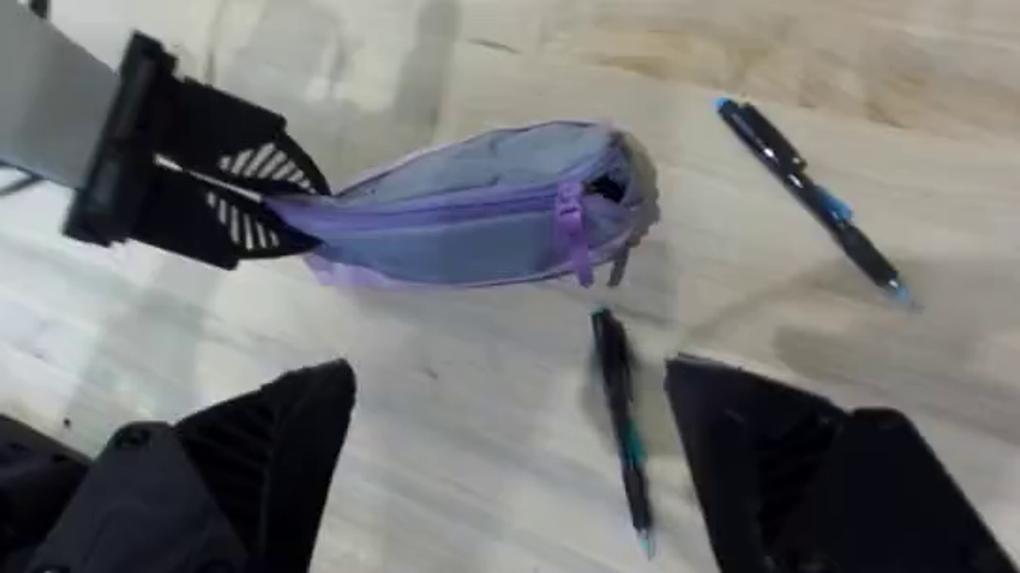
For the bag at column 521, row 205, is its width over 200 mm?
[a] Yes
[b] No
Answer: b
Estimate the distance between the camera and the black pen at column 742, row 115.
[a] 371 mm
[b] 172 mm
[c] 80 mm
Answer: a
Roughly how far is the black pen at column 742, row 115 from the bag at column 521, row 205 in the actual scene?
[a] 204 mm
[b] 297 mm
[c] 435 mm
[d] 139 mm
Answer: d
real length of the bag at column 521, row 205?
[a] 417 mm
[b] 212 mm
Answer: b
